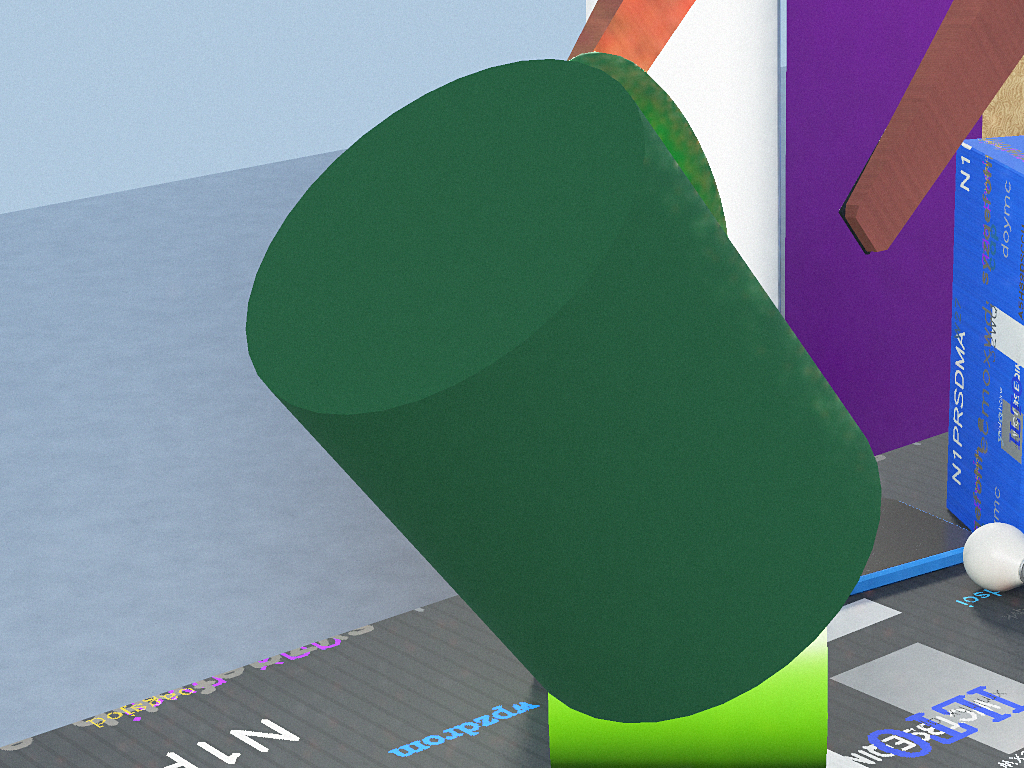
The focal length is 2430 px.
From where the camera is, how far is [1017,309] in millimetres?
1079

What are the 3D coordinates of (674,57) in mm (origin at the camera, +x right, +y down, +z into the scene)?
(48, -97, 724)

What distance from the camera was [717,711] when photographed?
73.6 cm

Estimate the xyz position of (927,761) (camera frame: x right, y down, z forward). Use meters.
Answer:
(0.159, 0.145, 0.930)

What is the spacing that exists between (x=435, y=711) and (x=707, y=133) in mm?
343

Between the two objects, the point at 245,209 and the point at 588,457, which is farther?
the point at 245,209

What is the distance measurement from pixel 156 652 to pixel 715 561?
2.942 m

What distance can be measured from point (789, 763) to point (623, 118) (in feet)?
1.344

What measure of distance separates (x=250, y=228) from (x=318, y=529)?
6.405 feet

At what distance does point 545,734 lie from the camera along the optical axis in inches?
37.88

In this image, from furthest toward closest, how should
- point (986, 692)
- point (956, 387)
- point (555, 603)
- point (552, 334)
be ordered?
point (956, 387) > point (986, 692) > point (555, 603) > point (552, 334)

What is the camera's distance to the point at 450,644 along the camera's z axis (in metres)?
1.049

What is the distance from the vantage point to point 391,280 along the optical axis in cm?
37.5

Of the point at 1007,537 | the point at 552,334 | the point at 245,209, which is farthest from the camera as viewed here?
the point at 245,209

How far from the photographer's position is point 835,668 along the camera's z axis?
101.4 centimetres

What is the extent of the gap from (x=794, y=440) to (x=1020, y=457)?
72.4 cm

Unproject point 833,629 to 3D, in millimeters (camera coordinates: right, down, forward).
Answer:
(139, 106, 1053)

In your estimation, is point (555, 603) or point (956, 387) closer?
point (555, 603)

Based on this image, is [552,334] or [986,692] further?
[986,692]

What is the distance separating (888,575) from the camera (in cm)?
109.5

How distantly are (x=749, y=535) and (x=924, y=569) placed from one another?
738mm

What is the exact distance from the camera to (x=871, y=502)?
16.15 inches

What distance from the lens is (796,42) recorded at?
3.415m
